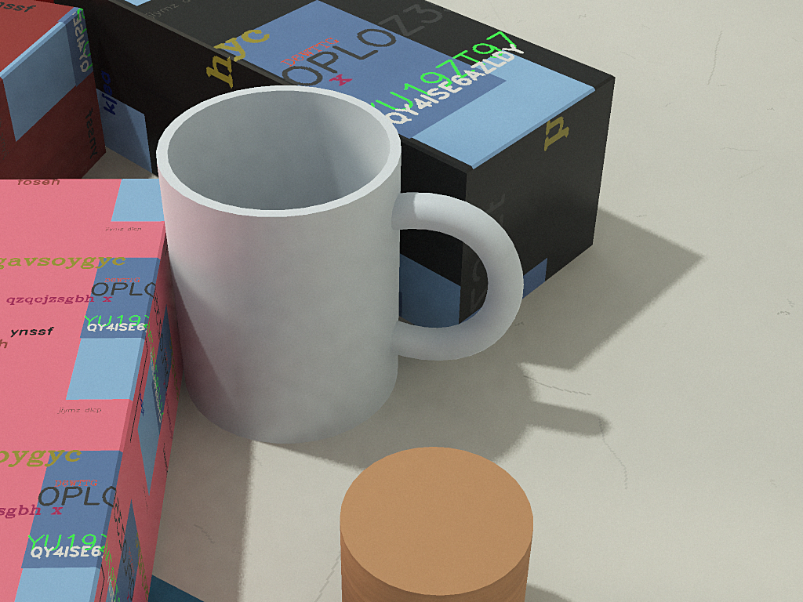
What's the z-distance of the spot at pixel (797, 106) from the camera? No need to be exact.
52 centimetres
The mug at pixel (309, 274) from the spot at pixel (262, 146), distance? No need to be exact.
6 centimetres
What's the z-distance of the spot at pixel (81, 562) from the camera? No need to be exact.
26 centimetres
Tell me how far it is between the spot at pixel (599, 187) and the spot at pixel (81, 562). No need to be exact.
23 centimetres
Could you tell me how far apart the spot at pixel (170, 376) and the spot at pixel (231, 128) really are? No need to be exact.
7 centimetres
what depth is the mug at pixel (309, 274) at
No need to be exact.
33 centimetres
